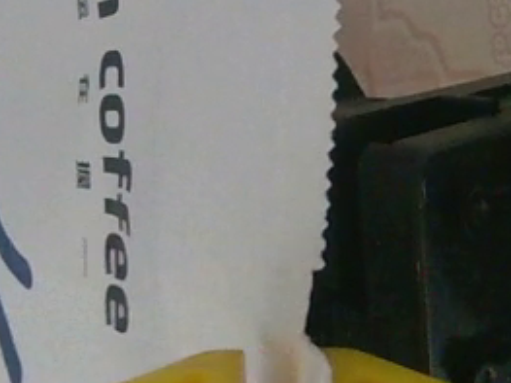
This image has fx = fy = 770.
Query: The spot at pixel (16, 133) nearer to the lens than the spot at pixel (296, 106)? Format: JSON
Result: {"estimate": false}
Query: Is the spot at pixel (475, 156) less than 200 millimeters away from where the picture was taken? Format: JSON
Result: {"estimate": true}
Query: Say the depth of the spot at pixel (449, 308). Report lengths in millimetres. Format: JSON
Result: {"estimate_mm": 94}
Query: Say the depth of the spot at pixel (204, 121). Report lengths in millimetres. Format: JSON
Result: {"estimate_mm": 107}
